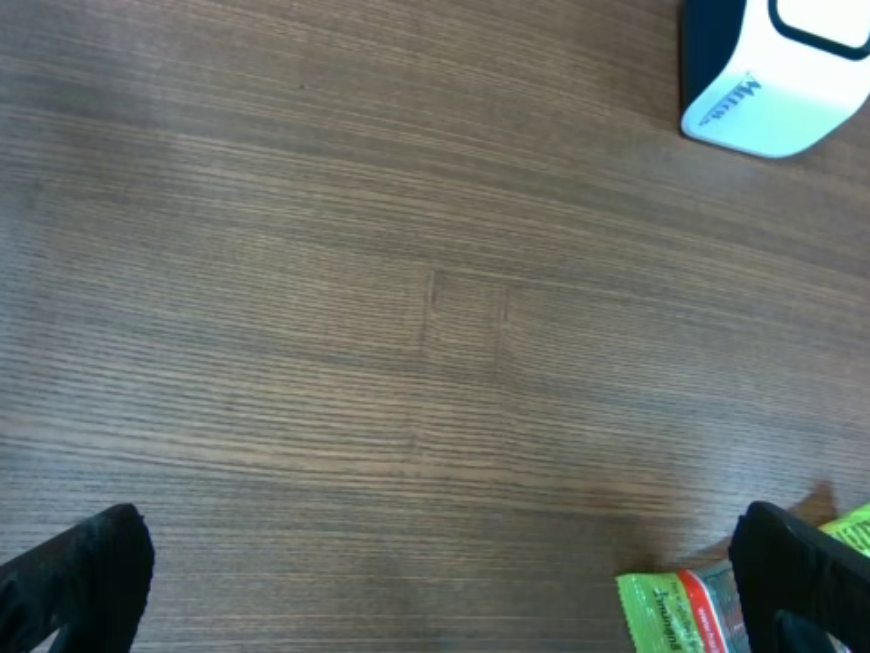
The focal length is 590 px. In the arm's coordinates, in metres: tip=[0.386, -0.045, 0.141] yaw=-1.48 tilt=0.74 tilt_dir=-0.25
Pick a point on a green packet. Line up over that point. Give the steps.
Green packet: at (684, 608)
Going straight down, the gripper lands at: (331, 495)
Gap right in the picture ≈ 0.152 m
Gap up in the picture ≈ -0.048 m
Picture right, in the arm's axes = (cos(yaw), sin(yaw)) = (cos(-1.48), sin(-1.48)) = (0.091, -0.996)
Picture up, in the arm's axes = (-sin(yaw), cos(yaw)) = (0.996, 0.091)
Move = gap right × picture right + gap up × picture up = 0.152 × (0.091, -0.996) + (-0.048) × (0.996, 0.091) = (-0.034, -0.156) m
Goal = tip + move = (0.386, -0.045) + (-0.034, -0.156) = (0.352, -0.201) m
Length of the move = √((-0.034)² + (-0.156)²) = 0.160 m
Already lined up (within 0.02 m)? 0.160 ≥ 0.02, so no
